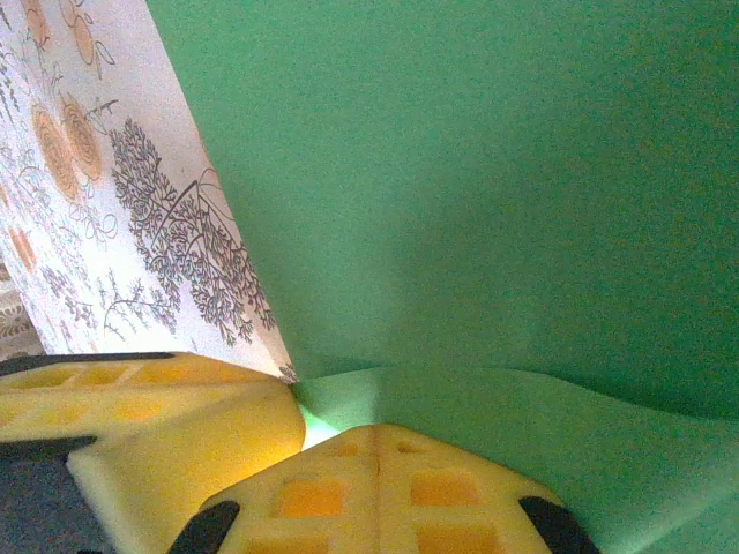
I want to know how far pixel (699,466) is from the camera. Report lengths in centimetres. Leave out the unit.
4.9

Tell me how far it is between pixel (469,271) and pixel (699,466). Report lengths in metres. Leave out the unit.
0.034

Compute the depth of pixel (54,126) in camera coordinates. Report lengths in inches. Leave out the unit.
6.8

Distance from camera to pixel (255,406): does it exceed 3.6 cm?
Yes

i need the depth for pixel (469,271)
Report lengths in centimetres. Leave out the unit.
6.3

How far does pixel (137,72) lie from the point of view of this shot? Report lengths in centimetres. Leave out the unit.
11.0

